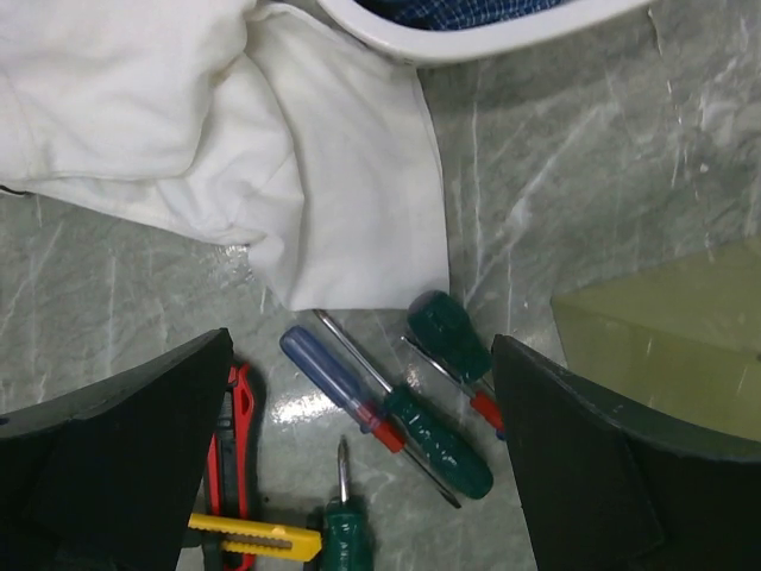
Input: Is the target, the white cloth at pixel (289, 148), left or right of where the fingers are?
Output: Should be left.
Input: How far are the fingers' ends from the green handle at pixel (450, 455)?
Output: I estimate 17.1 centimetres.
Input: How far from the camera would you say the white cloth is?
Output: The camera is 27.6 centimetres from the white cloth.
